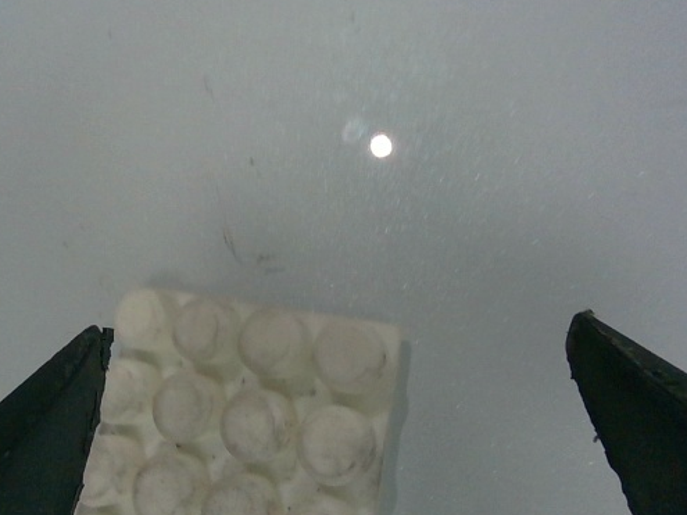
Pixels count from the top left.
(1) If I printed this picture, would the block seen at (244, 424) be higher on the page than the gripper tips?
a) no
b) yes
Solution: a) no
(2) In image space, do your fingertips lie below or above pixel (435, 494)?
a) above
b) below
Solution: a) above
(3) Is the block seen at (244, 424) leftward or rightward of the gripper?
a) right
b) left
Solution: b) left
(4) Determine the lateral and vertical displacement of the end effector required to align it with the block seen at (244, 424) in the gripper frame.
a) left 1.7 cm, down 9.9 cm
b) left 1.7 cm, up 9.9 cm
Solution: a) left 1.7 cm, down 9.9 cm
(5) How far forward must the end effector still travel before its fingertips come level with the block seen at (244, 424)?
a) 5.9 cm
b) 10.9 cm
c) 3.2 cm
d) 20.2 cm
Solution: a) 5.9 cm
